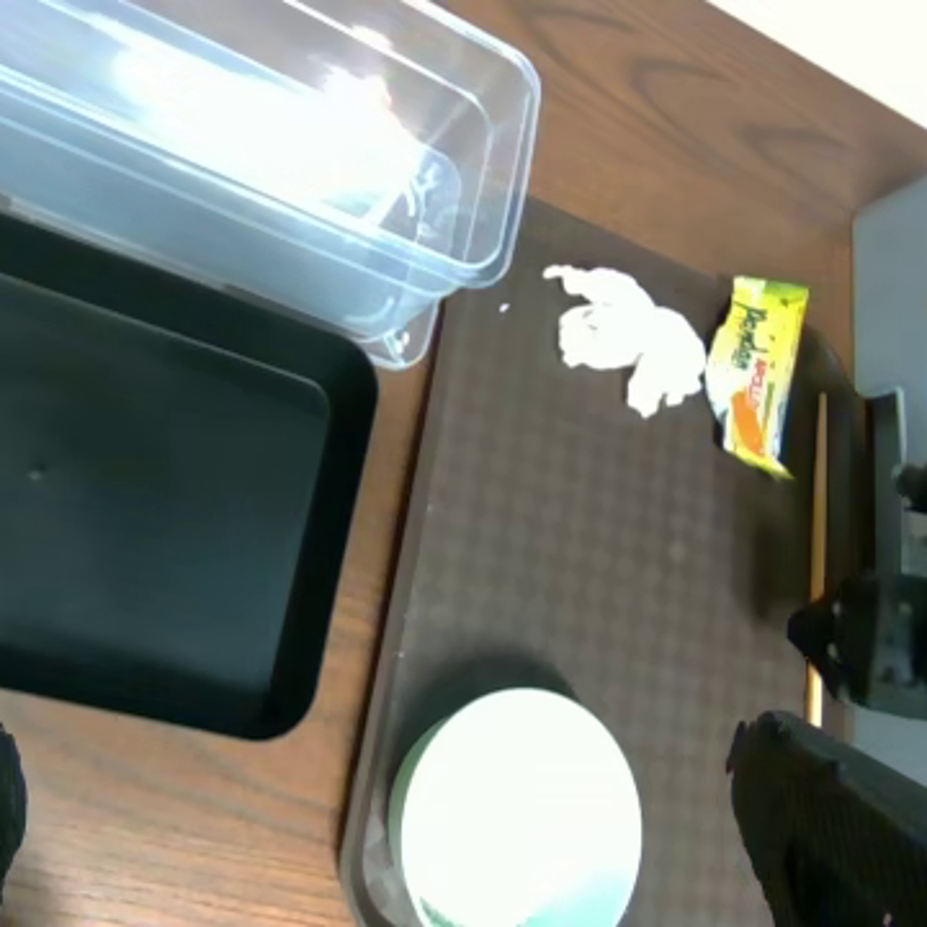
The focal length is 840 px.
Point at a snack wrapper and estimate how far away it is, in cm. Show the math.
Location: (758, 338)
Edge pixels: (744, 460), (762, 281)
Size in pixels = √((762 − 744)² + (460 − 281)²) = 180 px
Physical size ≈ 11.6 cm
Distance from the camera = focal length × physical size / size in pixels = 840 × 11.6 / 180 = 54.1 cm
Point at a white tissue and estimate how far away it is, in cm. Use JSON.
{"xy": [619, 330], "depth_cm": 49.5}
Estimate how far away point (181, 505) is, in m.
0.39
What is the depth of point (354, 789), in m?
0.38
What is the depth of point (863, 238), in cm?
60.9
